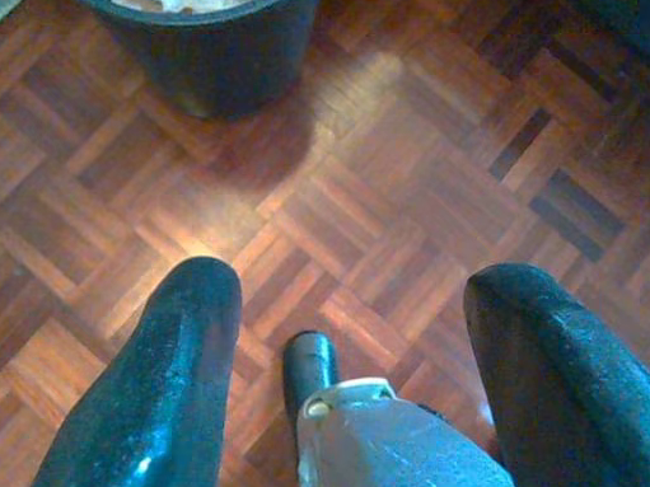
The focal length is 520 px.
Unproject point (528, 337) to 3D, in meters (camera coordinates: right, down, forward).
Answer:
(0.031, 0.014, 0.078)

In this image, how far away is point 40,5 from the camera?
2.264 feet

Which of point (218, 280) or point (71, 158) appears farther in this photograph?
point (71, 158)

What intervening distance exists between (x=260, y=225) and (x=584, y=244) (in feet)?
1.434

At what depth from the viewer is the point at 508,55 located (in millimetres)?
732

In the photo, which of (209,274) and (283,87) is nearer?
(209,274)

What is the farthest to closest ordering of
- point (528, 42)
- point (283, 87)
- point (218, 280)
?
1. point (528, 42)
2. point (283, 87)
3. point (218, 280)

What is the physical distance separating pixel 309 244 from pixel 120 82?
1.098 feet

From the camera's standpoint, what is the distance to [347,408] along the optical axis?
338mm

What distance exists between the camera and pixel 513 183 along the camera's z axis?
2.308ft

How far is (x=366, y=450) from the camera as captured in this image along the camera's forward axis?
0.623ft

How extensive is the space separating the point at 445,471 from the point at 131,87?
0.663 metres

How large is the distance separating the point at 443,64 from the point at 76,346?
2.010ft

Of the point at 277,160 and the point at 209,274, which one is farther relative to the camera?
the point at 277,160

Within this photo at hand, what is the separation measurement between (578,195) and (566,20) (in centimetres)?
25.8

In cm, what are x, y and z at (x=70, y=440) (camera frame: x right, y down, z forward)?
(-2.9, 2.2, 5.6)

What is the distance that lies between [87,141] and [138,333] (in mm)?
680

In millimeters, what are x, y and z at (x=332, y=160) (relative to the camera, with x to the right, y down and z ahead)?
(9, -110, 689)

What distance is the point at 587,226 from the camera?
0.702 metres

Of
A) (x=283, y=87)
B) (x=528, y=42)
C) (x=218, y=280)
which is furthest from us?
(x=528, y=42)

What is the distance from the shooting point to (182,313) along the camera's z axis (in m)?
0.074

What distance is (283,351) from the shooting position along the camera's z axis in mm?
647

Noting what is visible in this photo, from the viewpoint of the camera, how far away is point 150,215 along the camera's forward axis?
661 millimetres
